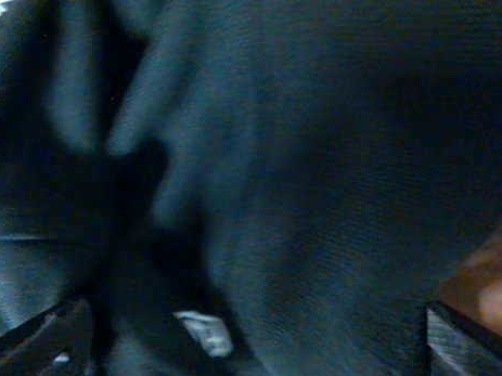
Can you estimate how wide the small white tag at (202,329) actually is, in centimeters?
My estimate is 1.0 cm.
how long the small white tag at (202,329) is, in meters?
Roughly 0.019 m.
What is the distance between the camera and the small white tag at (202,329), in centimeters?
The camera is 10.9 cm from the small white tag at (202,329).
